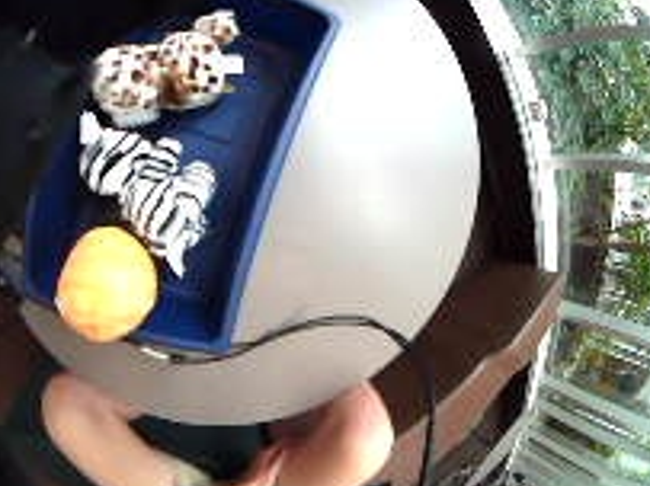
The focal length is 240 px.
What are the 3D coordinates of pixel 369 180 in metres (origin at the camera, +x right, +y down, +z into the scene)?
(0.070, -0.099, 0.370)

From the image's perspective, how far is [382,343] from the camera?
1.448 feet

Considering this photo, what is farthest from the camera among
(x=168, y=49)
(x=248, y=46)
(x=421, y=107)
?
(x=421, y=107)

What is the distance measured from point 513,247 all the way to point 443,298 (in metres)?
0.677

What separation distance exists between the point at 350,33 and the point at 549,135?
1445 millimetres

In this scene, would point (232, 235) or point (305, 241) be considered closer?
point (232, 235)

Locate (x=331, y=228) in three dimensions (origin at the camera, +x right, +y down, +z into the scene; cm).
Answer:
(0.9, -2.1, 36.0)

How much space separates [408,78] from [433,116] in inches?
3.49

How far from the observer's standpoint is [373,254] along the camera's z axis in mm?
398

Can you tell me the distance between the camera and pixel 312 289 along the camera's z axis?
36.5cm

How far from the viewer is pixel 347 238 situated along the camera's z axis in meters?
0.374

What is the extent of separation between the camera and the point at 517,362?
800 millimetres

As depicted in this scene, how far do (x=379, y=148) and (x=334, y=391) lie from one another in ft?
1.457

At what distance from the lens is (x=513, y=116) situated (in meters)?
0.909

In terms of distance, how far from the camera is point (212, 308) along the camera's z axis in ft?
0.927

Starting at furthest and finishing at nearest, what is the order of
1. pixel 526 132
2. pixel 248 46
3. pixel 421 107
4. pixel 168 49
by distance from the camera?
pixel 526 132, pixel 421 107, pixel 248 46, pixel 168 49

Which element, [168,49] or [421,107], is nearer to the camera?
[168,49]

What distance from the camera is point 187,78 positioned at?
0.586 ft

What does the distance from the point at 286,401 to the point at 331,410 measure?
89 mm

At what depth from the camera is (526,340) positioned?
0.782 metres

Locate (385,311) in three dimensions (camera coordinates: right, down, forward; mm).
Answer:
(111, 129, 430)

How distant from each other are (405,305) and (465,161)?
33.1cm
